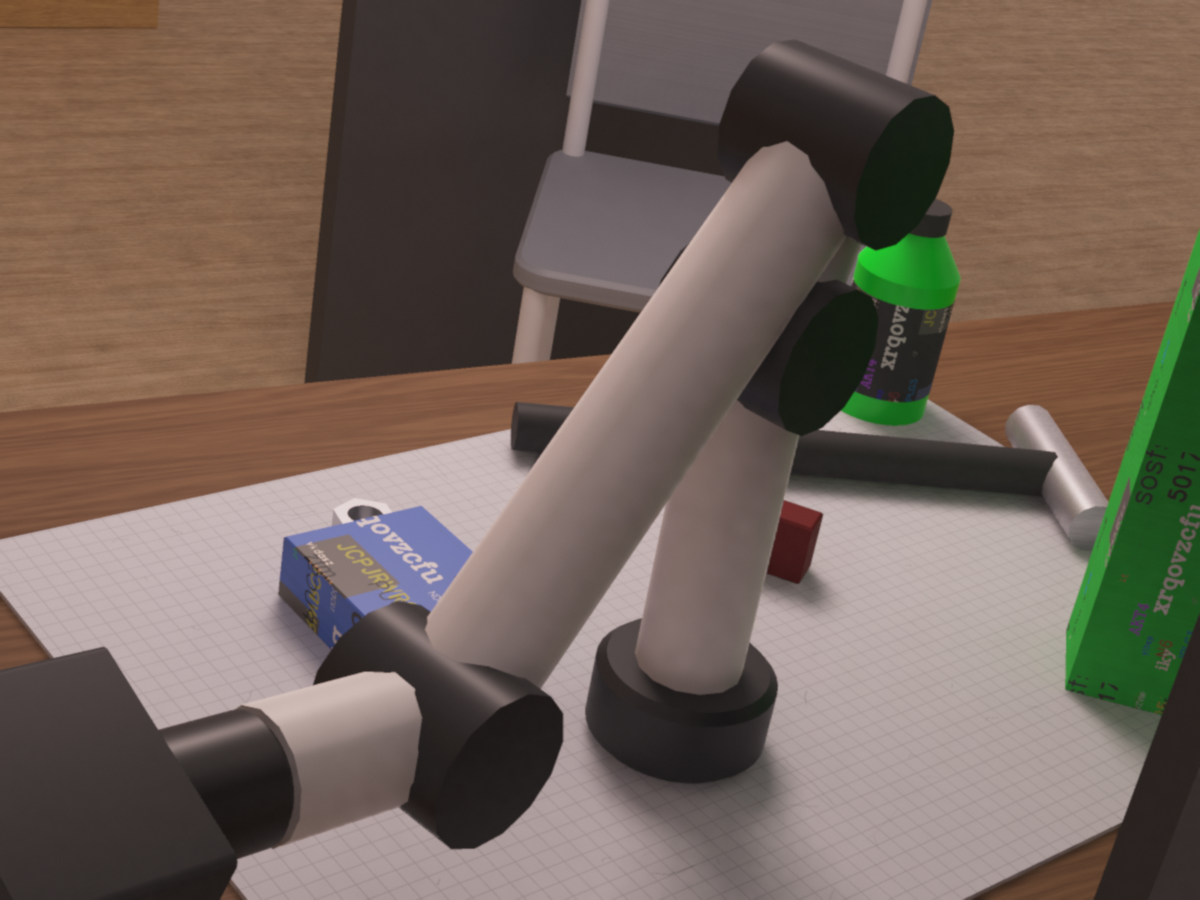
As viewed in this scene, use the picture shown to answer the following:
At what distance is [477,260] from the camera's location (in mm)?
2589

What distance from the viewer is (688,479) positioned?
0.718 meters

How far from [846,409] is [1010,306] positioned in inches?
97.93

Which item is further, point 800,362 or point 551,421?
point 551,421

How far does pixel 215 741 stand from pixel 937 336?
60.6 cm

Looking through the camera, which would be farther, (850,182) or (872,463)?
(872,463)

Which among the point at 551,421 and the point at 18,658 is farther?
the point at 551,421

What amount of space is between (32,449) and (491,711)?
404mm

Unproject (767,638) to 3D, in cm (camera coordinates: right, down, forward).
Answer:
(7.5, 8.5, 86.2)

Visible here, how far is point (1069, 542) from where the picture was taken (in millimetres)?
989

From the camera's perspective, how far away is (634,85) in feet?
7.881

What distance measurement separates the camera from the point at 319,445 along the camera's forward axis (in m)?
0.955

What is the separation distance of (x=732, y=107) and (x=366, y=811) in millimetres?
275

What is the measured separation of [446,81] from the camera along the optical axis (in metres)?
2.431

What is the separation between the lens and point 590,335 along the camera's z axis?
2.749 metres

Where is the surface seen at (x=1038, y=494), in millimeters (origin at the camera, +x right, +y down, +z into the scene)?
(233, 24, 1019)

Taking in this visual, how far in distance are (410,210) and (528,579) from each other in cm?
192.9

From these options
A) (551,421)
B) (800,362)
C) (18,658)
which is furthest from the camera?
(551,421)

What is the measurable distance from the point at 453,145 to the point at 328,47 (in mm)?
1790

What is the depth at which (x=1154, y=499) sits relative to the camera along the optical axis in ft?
2.672

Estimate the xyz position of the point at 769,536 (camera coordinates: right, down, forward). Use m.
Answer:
(0.065, 0.033, 0.730)

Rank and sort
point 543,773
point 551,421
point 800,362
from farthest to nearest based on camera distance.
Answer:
point 551,421 > point 800,362 > point 543,773

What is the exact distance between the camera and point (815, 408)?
69.3cm
